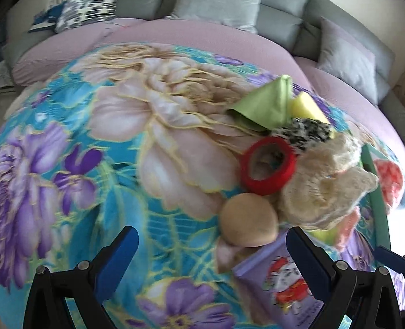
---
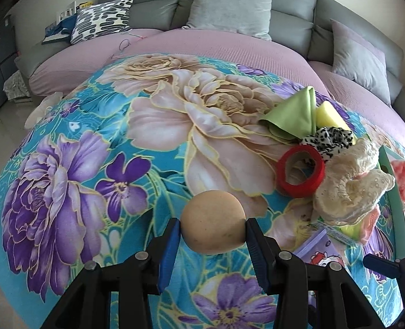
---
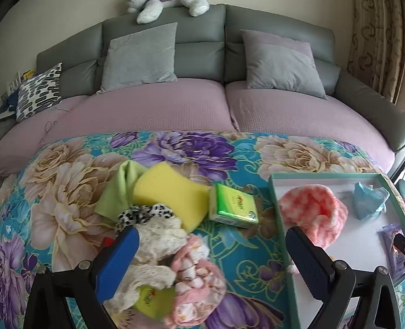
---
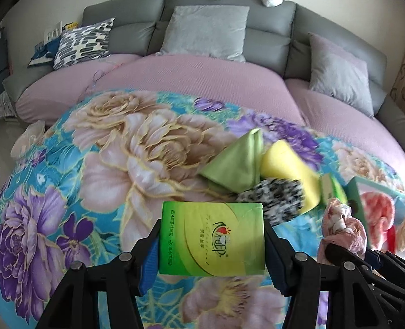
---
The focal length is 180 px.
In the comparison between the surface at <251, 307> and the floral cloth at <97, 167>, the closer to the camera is the surface at <251, 307>.
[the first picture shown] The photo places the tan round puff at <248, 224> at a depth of 12.9 cm.
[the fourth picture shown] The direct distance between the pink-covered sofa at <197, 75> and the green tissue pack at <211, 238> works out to 52.3 cm.
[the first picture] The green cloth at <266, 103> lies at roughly 19.1 cm from the camera.
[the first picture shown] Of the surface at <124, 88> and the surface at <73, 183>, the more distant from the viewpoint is the surface at <124, 88>.
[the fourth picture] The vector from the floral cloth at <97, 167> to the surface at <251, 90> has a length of 43.8 cm.
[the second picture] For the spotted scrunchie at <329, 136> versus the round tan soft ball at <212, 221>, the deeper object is the spotted scrunchie.
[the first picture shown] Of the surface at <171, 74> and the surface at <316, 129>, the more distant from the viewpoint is the surface at <171, 74>.
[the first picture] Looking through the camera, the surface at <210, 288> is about 10.6 cm away.
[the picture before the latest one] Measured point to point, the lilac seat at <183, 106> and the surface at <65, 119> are 50.0 cm apart.
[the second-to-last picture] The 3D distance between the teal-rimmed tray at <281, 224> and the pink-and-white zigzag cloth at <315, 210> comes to 5.6 cm.
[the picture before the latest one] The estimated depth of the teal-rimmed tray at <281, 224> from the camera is 19.6 cm.
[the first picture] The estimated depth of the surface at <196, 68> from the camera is 27.6 cm.
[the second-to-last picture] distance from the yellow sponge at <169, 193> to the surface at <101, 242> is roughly 12.5 cm
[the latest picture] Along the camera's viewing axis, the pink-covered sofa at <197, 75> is 50.4 cm out.
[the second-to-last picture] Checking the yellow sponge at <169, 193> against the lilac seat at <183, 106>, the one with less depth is the yellow sponge.
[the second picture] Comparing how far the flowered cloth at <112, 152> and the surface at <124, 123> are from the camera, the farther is the surface at <124, 123>.
